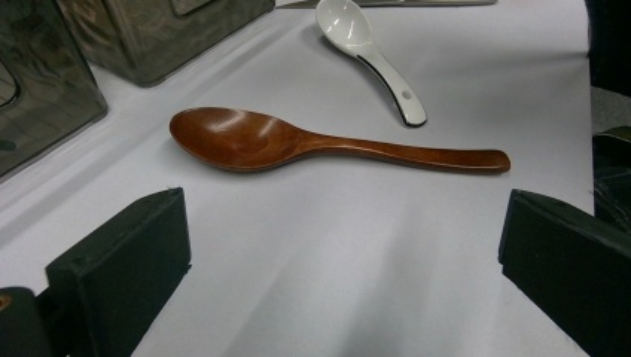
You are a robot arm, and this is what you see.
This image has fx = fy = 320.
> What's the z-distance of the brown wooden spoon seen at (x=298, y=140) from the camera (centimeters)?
17.0 cm
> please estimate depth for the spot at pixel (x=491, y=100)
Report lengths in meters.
0.226 m
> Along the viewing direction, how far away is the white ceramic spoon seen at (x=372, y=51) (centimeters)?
23.1 cm
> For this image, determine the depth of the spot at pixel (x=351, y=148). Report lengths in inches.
6.7 in
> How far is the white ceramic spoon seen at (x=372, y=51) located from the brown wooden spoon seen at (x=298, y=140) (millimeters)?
106 mm
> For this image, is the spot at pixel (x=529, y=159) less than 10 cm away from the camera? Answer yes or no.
No
